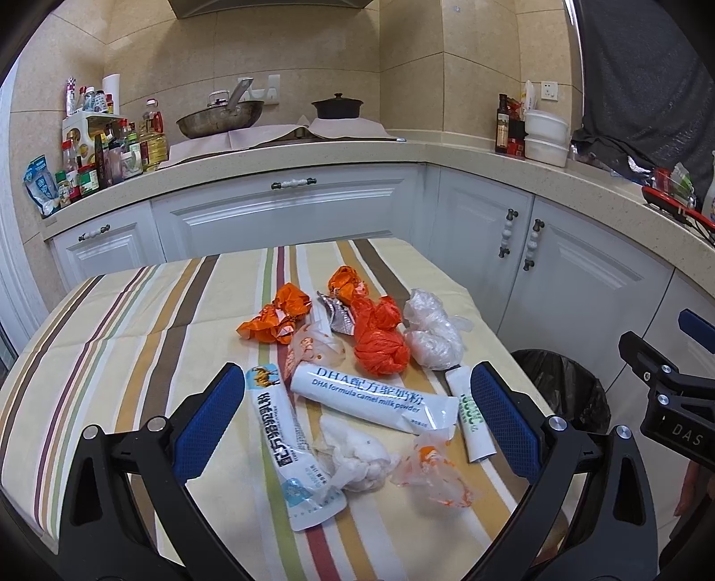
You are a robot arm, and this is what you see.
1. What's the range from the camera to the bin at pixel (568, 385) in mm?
Roughly 429 mm.
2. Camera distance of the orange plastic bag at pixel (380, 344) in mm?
Roughly 227 mm.
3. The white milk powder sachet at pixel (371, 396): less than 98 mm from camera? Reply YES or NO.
NO.
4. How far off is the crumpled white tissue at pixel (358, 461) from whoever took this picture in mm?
Roughly 141 mm.
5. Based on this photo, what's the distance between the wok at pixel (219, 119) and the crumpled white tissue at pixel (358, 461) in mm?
Roughly 893 mm.
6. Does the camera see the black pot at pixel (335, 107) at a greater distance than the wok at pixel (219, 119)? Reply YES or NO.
YES.
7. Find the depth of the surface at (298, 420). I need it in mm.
Roughly 201 mm.
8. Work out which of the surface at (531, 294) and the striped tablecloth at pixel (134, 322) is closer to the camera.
The striped tablecloth at pixel (134, 322).
